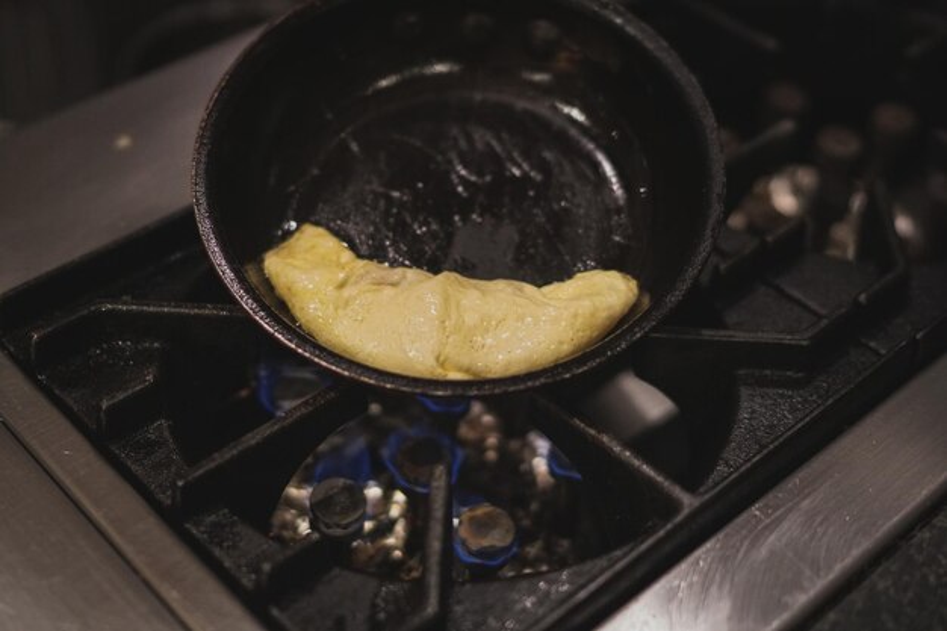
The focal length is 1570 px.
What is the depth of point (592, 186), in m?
0.798
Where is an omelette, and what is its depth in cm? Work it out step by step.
Location: (439, 312)
Endpoints: (276, 291), (608, 330)
Apparent size = sqrt((608 - 276)^2 + (330 - 291)^2) = 334 px
Physical size ≈ 15.2 cm
Depth = focal length * physical size / apparent size = 1570 * 15.2 / 334 = 71.4 cm
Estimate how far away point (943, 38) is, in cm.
89.0
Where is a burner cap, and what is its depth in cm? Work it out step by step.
Location: (336, 507)
Endpoints: (336, 478), (338, 536)
Apparent size = sqrt((338 - 336)^2 + (536 - 478)^2) = 58 px
Physical size ≈ 2.5 cm
Depth = focal length * physical size / apparent size = 1570 * 2.5 / 58 = 67.7 cm
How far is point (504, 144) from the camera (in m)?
0.813
